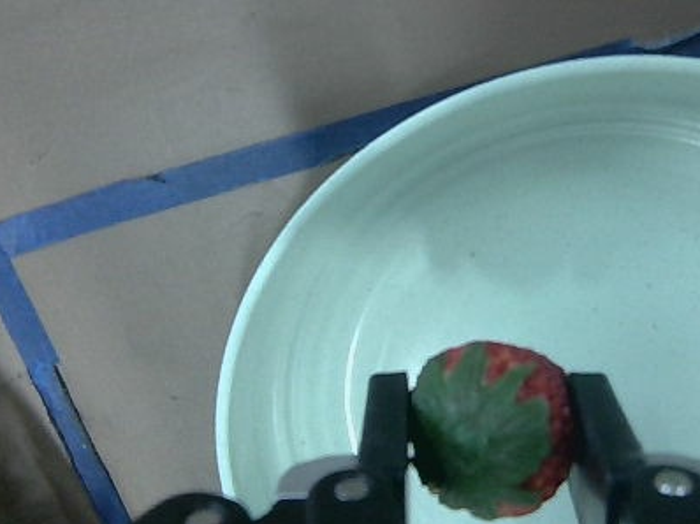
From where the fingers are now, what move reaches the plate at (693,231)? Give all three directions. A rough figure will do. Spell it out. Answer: Right: five centimetres; up: two centimetres; forward: six centimetres
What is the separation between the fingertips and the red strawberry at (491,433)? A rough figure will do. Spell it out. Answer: Two centimetres
